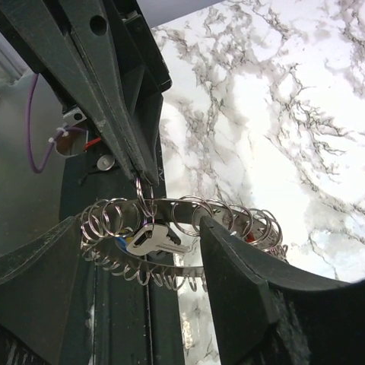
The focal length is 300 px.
Checking: how far is the silver key located at <161, 238> from my camera right now, in centimetres? Round it. Digits only.
=> 17
Looking at the gripper, is the silver key located at <161, 238> off to its left or its right?
=> right
